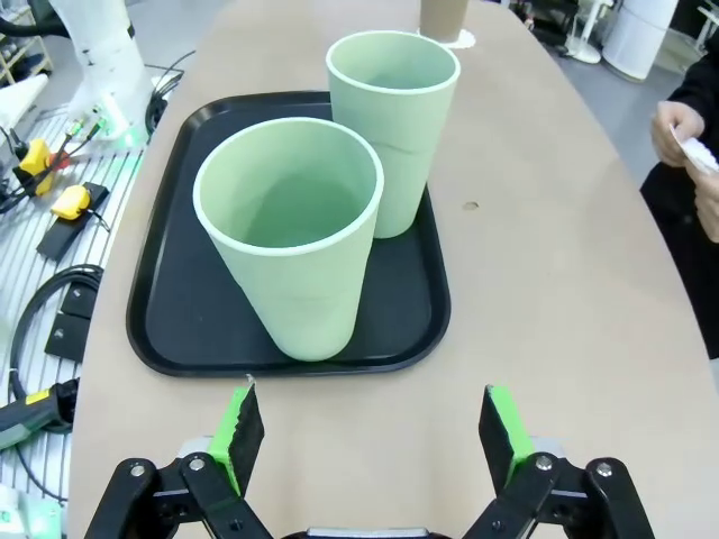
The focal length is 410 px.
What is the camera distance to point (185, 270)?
1.104ft

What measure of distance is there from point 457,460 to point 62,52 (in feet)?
13.128

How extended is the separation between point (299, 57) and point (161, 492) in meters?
0.579

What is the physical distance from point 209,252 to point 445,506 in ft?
0.928

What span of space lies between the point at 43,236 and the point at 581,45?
3.119 metres

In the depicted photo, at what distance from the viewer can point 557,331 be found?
319 millimetres

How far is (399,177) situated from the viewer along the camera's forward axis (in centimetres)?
28.4

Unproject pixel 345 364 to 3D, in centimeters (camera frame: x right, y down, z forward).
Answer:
(-1.2, 5.8, 29.5)

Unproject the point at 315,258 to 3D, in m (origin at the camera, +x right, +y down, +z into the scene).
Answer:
(-0.019, -0.011, 0.163)

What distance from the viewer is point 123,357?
0.295m

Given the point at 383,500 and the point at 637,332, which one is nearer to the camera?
the point at 383,500

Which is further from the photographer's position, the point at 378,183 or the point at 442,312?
the point at 442,312

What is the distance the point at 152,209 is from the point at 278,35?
1.261 ft

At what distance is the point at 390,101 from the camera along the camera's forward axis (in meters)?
0.220

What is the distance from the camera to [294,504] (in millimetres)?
249

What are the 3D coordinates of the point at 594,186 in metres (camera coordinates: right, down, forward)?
(0.270, -0.114, 0.410)

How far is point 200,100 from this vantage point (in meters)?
0.467

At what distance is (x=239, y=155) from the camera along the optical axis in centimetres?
19.7

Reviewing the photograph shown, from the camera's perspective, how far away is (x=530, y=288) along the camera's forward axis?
34.0 centimetres

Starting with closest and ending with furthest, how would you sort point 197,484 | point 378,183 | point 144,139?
point 197,484 → point 378,183 → point 144,139

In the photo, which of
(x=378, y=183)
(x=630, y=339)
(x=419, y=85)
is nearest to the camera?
(x=378, y=183)

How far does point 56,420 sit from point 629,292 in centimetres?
64.2

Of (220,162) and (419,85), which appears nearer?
(220,162)
